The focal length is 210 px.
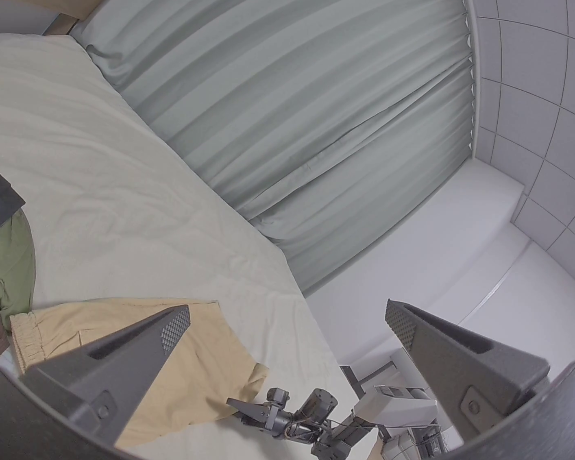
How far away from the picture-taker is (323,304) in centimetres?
224.0

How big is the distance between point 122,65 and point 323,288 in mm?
2470

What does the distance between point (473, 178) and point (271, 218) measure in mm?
2473

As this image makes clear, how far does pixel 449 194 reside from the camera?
2.080 metres

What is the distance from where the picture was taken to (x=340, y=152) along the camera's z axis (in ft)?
4.347

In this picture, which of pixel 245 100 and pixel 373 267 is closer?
pixel 245 100

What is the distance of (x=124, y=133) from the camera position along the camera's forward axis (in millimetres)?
593

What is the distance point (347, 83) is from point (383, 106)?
36.8 centimetres

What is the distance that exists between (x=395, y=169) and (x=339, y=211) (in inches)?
24.50

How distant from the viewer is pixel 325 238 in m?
1.894

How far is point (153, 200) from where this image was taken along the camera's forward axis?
0.584m

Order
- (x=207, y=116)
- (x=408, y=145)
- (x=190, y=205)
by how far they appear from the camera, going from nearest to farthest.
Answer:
(x=190, y=205)
(x=207, y=116)
(x=408, y=145)

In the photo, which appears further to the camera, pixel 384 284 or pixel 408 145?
pixel 384 284

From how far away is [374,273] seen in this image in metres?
2.154

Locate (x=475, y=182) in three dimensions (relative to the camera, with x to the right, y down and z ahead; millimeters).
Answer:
(2269, -502, 1977)

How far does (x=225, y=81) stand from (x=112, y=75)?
55.4 cm

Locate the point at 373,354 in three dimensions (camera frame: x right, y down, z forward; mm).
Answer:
(972, 1440, 2156)

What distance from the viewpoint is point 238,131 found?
105.9 centimetres

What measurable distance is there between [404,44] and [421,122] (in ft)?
2.139

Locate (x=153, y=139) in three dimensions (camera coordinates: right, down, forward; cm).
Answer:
(-62.3, -40.4, 81.2)

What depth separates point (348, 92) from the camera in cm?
110.4

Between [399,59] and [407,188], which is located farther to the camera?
[407,188]

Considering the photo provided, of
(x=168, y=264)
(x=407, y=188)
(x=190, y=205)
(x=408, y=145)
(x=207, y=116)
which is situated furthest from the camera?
(x=407, y=188)
